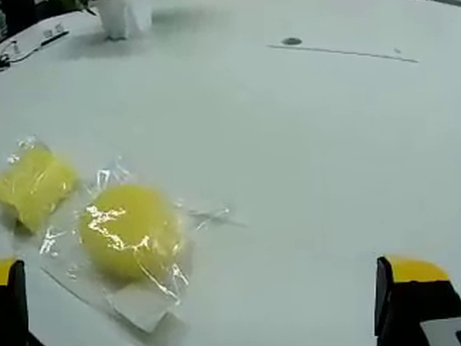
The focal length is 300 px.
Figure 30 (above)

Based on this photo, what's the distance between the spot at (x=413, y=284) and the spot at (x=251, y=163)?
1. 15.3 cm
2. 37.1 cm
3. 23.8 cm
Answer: 3
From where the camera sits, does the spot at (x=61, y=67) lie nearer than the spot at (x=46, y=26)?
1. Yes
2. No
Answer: 1
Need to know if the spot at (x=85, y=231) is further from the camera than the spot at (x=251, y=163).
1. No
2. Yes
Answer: 1
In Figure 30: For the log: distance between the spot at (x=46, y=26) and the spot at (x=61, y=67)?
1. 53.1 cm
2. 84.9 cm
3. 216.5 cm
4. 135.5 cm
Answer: 2
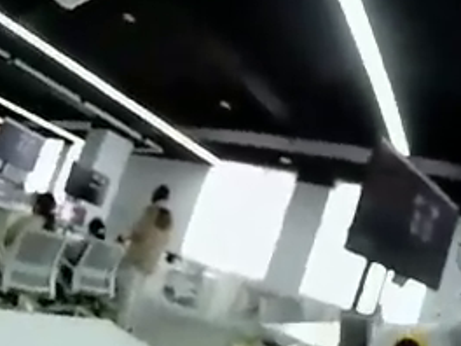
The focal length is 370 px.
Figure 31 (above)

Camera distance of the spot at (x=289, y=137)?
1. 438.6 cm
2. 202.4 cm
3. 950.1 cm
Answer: 1
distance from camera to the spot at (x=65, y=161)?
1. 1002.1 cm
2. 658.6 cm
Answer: 2
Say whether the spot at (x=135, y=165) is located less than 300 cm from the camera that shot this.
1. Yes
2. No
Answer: 2
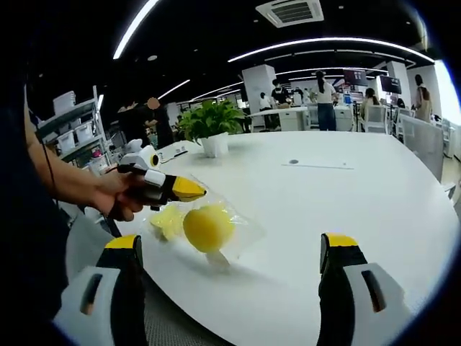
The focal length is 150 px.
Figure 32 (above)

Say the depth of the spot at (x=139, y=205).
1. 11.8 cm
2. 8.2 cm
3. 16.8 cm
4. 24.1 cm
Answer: 4
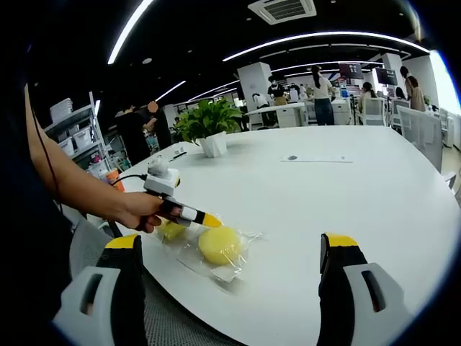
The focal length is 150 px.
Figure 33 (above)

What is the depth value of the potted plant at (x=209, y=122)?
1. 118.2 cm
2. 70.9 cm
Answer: 2
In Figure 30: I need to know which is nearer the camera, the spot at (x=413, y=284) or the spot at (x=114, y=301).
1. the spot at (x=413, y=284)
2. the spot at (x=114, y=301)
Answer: 1
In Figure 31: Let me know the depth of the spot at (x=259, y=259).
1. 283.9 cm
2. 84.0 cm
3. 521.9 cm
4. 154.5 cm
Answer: 3
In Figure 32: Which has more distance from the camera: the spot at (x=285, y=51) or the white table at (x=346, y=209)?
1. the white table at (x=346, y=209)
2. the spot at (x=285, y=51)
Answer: 2
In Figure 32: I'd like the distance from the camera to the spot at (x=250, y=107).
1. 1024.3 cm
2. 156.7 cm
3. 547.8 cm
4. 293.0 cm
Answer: 3
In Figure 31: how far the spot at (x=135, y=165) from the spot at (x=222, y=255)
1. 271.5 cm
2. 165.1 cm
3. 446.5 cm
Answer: 1
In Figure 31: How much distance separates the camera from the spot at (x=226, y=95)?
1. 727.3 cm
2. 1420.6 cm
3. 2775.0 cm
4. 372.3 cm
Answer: 4
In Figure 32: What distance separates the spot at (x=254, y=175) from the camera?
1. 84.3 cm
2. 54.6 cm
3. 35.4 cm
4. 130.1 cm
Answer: 2
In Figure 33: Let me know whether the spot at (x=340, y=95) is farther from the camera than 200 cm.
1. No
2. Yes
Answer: 2
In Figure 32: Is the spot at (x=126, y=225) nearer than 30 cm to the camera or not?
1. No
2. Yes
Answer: 1
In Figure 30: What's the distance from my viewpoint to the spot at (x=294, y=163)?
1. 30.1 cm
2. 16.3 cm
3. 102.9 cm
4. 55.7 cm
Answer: 1
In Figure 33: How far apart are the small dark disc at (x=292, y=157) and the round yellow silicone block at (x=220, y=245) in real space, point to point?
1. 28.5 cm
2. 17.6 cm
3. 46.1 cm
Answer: 3
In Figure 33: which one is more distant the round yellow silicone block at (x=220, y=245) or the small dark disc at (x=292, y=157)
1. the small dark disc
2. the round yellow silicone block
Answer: 1
